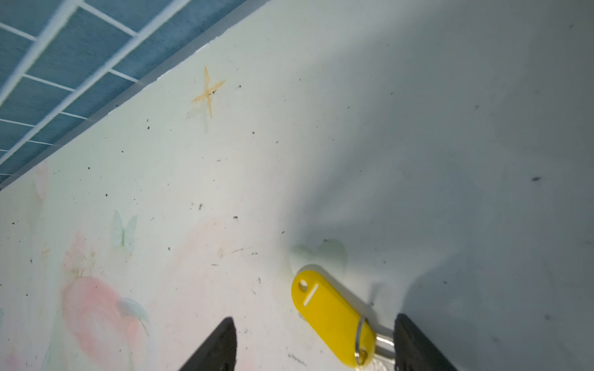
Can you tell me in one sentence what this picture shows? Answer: Two dark gripper tips are close to a yellow-handled object with a metal shaft on a pale, speckled surface with faded floral patterns, with a blue-grey grid in the upper left corner.
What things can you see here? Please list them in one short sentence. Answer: A yellow-handled tool with a metal shaft, two dark gripper tips, a pale patterned surface and a blue-grey grid with light lines.
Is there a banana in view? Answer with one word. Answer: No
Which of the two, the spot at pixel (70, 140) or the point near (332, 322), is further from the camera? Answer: My answer is the spot at pixel (70, 140).
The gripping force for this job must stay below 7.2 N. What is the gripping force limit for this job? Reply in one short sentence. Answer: The gripping force must stay below 7.2 N.
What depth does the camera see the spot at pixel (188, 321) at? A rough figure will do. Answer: The spot at pixel (188, 321) sits about 16 cm away.
